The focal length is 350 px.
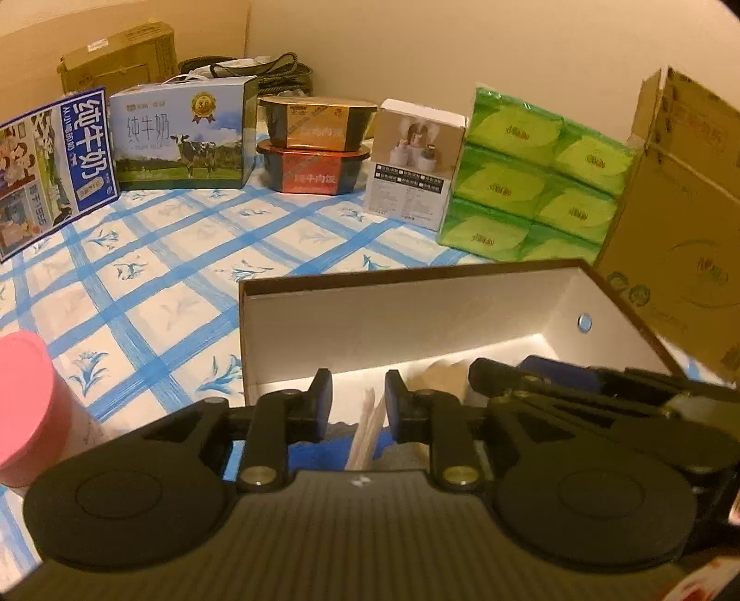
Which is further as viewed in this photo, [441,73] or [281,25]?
[281,25]

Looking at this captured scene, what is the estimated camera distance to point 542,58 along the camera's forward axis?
0.715 metres

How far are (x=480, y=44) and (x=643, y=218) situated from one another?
2.520 ft

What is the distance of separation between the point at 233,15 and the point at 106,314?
1556 mm

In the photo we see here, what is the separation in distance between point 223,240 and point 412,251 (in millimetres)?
274

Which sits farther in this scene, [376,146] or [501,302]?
[376,146]

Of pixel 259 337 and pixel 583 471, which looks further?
pixel 259 337

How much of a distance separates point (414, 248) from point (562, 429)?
0.445m

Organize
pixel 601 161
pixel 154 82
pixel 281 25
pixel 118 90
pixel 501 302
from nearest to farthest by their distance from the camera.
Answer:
pixel 501 302 < pixel 601 161 < pixel 118 90 < pixel 154 82 < pixel 281 25

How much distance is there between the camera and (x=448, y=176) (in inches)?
19.79

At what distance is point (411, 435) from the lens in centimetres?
9.2

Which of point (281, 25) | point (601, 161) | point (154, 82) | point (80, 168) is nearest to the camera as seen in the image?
point (601, 161)

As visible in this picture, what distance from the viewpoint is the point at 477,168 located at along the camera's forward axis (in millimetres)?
452

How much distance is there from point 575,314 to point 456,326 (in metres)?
0.153

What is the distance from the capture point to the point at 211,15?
1.036 meters

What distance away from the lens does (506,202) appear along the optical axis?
0.468 meters

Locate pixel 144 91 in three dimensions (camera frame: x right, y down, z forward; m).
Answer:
(-0.386, -0.361, 0.447)

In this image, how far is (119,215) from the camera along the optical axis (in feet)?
1.575

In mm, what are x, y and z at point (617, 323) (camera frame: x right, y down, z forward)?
(262, 31, 280)

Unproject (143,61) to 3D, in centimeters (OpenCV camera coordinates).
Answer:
(-73.8, -78.7, 79.2)

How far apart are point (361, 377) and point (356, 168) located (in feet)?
1.345

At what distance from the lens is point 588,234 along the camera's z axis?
452 mm

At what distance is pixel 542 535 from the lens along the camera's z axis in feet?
0.126
